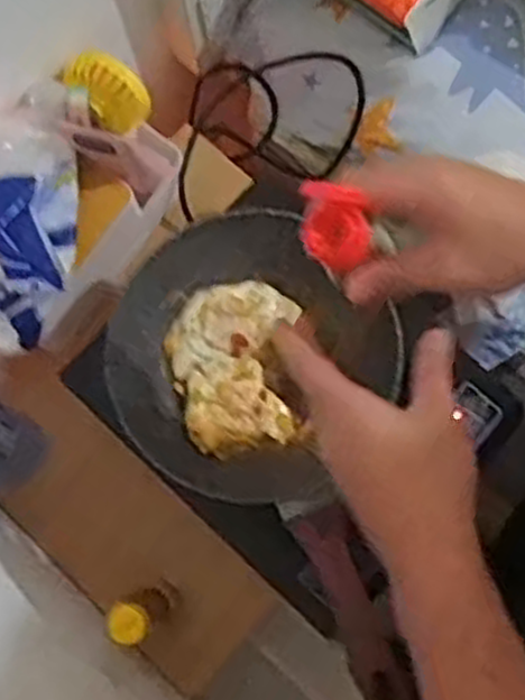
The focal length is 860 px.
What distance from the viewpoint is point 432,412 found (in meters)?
0.472

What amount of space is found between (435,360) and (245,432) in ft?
0.954

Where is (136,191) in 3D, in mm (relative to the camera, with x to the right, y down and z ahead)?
(-120, -154, 825)

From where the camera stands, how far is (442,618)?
0.428m

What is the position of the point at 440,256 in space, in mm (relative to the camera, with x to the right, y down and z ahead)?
(98, -52, 464)

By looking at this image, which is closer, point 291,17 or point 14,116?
point 14,116

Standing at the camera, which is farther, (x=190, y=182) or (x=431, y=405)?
(x=190, y=182)

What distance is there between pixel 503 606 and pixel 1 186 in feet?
1.682

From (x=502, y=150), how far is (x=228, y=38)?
12.33 inches

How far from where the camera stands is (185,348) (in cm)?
77.6

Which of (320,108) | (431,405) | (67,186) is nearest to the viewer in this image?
(431,405)

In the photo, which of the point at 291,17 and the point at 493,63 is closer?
the point at 493,63

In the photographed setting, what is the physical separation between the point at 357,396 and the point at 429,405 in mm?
40

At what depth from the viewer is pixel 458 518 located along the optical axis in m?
0.449

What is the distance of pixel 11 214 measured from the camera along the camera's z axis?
0.712 m

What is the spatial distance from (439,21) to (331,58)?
11.2cm

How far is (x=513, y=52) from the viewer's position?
0.780 m

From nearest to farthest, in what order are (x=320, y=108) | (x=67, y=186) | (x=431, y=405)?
(x=431, y=405)
(x=67, y=186)
(x=320, y=108)

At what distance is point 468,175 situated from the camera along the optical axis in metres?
0.462

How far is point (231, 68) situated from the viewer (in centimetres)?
92.4

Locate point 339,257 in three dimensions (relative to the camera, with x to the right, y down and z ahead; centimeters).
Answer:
(4.3, -5.3, 48.0)

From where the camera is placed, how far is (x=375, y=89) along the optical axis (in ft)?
2.680

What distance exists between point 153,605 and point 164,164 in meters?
0.401
